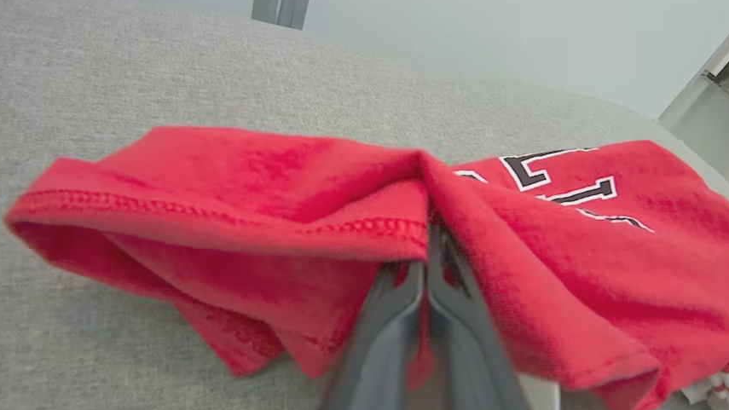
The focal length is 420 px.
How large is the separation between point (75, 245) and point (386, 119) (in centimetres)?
19.5

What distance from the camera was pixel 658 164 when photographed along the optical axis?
0.768 ft

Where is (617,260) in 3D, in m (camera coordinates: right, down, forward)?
(0.111, 0.024, 0.171)

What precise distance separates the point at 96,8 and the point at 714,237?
0.403 metres

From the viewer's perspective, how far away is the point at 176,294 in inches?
5.19

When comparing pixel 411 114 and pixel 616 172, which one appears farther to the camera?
pixel 411 114

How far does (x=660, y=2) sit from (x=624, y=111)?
44.0 cm

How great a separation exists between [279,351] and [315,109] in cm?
16.1

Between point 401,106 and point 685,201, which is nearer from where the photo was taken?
point 685,201

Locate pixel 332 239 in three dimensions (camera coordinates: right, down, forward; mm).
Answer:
(-6, 7, 90)

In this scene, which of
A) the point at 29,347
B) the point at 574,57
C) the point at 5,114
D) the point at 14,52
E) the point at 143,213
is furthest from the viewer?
the point at 574,57

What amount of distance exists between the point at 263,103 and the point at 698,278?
0.810 feet

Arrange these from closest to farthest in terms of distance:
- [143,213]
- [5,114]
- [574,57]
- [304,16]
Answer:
1. [143,213]
2. [5,114]
3. [304,16]
4. [574,57]

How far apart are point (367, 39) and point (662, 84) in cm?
77.0

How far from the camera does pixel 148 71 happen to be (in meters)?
0.240

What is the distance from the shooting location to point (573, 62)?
0.841m

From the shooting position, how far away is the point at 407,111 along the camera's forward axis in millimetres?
299

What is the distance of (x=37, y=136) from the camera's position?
0.184m

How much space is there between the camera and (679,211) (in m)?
0.223

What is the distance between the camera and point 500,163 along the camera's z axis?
234 mm

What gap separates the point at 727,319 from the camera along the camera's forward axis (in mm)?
164

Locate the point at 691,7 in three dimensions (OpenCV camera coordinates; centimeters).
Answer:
(69.1, -42.2, 80.3)

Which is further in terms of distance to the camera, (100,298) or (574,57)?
(574,57)
